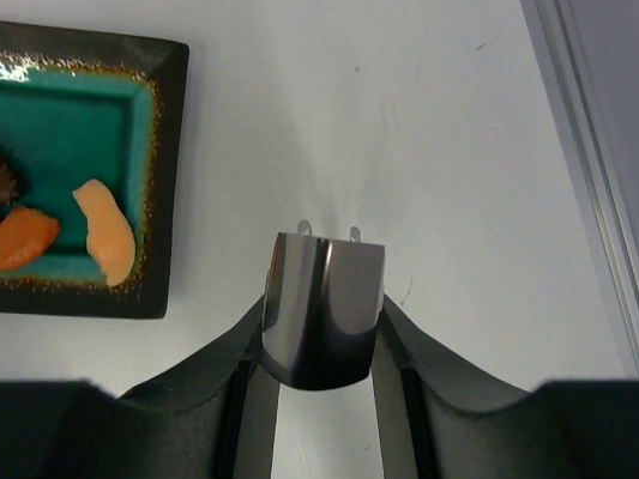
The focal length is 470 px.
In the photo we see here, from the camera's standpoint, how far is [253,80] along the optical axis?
14.94 inches

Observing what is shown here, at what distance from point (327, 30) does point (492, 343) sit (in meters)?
0.297

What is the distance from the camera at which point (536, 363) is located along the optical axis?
1.312 ft

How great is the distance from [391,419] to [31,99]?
0.371 metres

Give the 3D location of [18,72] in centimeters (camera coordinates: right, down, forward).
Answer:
(-22.1, -12.3, 34.8)

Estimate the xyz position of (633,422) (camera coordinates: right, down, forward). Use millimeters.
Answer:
(22, 13, 32)

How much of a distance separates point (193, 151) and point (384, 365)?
1.010 feet

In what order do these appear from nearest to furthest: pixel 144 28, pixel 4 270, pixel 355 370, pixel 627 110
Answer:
pixel 355 370 < pixel 4 270 < pixel 144 28 < pixel 627 110

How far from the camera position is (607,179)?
423 millimetres

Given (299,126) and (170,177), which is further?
(299,126)

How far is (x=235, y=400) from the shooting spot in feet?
0.240

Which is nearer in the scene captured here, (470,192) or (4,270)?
(4,270)

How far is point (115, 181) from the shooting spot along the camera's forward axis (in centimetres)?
35.6

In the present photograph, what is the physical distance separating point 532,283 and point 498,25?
227 millimetres

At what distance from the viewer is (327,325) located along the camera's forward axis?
0.354 ft

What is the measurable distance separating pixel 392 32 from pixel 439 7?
4.8 cm

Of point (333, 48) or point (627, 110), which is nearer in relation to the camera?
point (333, 48)

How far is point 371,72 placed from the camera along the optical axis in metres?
0.391

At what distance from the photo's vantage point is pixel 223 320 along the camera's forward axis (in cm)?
37.2

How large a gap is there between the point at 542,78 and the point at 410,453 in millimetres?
430

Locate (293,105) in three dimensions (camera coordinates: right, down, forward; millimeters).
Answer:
(-21, -109, 383)

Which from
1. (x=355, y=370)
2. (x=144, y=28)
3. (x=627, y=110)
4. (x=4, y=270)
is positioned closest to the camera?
(x=355, y=370)

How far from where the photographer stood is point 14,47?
344mm
